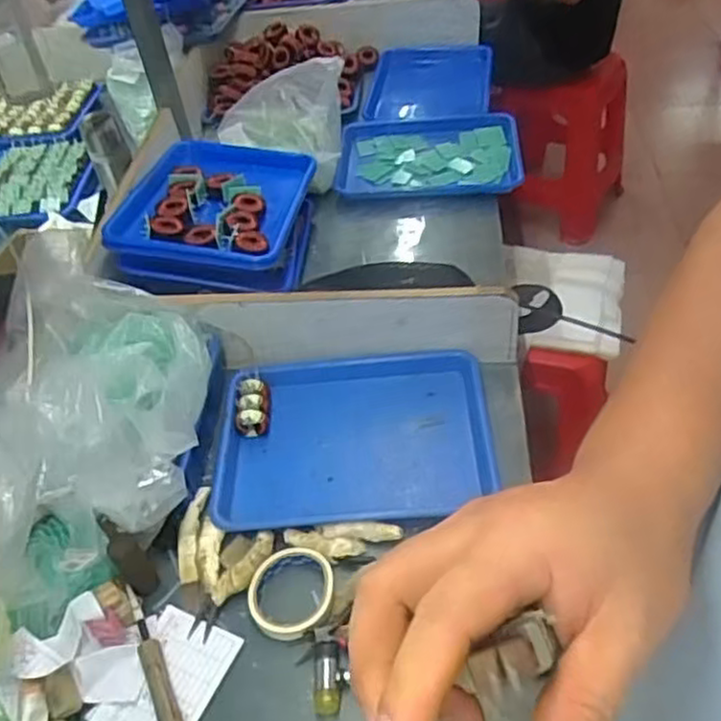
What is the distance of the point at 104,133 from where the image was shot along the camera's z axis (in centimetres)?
116.9

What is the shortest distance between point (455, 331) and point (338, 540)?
0.320m

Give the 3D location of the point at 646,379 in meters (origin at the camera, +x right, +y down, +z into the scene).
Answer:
(0.138, 0.009, 0.341)

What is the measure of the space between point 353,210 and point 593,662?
112.4 centimetres

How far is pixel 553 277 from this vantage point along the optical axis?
4.705 ft

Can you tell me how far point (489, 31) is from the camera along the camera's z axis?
1.927 metres

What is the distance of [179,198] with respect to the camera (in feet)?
3.516

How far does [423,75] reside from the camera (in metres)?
1.585

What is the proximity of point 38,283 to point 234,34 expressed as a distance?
3.227ft

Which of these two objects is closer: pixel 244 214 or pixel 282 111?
pixel 244 214

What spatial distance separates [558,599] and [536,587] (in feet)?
0.039

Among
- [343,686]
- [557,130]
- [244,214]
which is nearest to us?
[343,686]

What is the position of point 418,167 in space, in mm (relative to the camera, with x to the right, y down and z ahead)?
(108, -361, 1324)

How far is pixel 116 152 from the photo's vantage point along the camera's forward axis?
124.6cm

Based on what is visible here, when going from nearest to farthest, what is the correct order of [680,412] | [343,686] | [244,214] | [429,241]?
[680,412]
[343,686]
[244,214]
[429,241]

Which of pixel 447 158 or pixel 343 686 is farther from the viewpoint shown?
pixel 447 158

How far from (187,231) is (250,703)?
0.625 meters

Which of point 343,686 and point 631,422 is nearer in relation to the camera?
point 631,422

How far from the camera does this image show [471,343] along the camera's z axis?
0.952 m

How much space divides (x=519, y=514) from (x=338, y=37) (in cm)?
154.5

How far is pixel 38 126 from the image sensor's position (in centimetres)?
158.1

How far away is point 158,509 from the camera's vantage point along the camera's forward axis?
75.3 centimetres

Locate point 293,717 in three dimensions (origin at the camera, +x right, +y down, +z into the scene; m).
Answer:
(-0.064, 0.345, 0.684)
